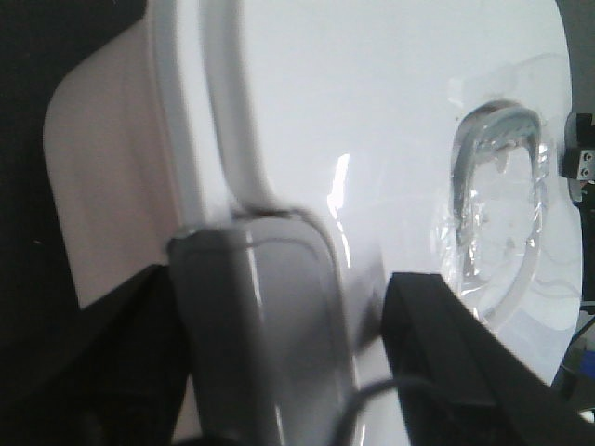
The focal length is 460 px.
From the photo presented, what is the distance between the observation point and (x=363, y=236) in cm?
11.8

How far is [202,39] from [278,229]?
0.042 metres

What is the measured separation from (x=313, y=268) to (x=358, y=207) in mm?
25

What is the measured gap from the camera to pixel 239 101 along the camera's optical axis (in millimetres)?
94

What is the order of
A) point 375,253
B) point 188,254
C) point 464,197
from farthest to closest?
point 464,197, point 375,253, point 188,254

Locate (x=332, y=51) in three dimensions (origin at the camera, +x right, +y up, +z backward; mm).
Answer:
(12, 37, -113)

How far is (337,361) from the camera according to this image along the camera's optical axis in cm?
10.4

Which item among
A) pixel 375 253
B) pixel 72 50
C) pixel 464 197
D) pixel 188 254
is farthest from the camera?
pixel 72 50

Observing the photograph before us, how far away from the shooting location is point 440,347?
81mm

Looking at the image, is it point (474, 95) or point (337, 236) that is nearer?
point (337, 236)

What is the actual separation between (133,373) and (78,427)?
11mm

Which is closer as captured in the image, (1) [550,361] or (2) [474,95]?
(2) [474,95]

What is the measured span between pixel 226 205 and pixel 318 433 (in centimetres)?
5.3

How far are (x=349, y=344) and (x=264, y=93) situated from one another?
0.060m

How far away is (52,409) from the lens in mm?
66

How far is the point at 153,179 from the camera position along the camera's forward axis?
0.113 m

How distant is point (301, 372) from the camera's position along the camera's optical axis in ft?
0.313

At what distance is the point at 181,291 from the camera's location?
0.301ft

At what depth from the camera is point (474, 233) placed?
6.63 inches

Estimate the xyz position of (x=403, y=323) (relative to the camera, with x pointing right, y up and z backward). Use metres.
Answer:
(0.024, -0.025, -0.094)

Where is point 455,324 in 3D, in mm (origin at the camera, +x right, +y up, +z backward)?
(33, -24, -90)

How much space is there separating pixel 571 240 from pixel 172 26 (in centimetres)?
26.6

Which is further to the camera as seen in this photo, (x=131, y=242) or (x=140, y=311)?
(x=131, y=242)
